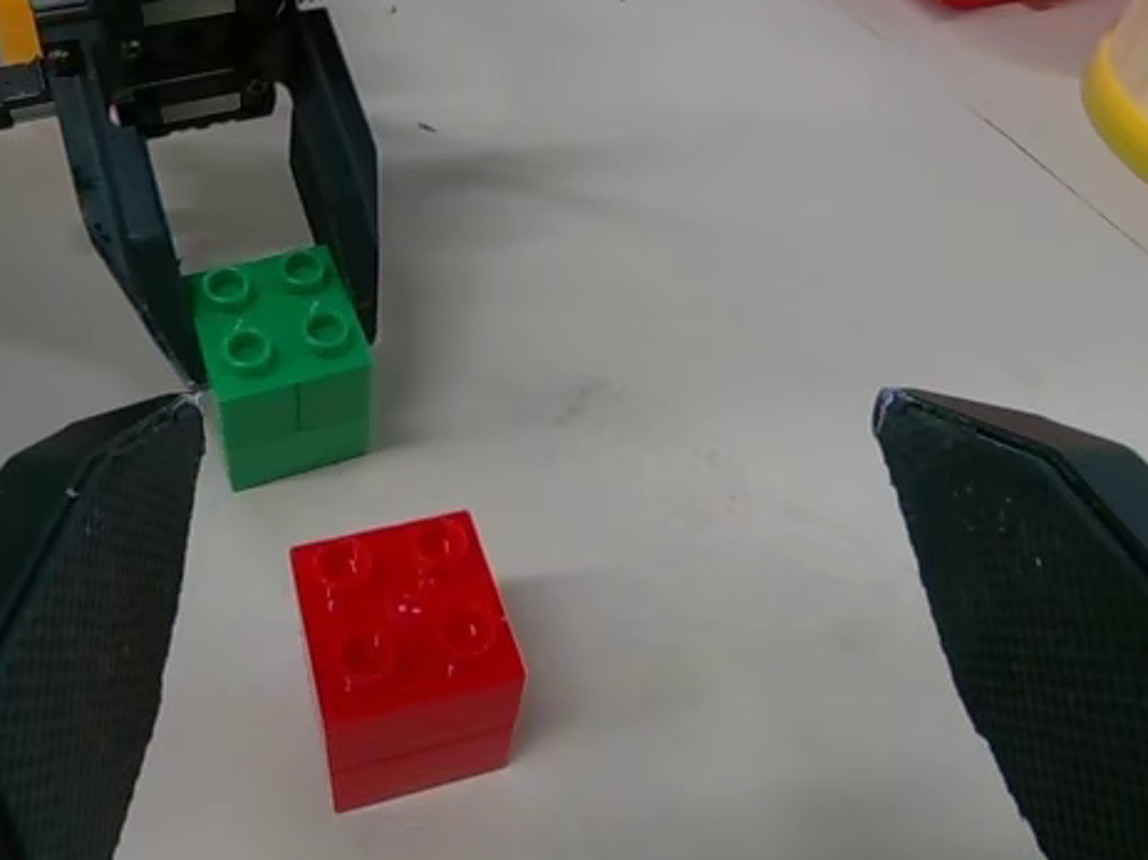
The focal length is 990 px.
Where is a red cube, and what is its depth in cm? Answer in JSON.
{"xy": [420, 675], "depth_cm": 14.3}
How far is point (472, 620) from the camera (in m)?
0.15
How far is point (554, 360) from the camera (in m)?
0.23
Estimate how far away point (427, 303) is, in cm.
24.5
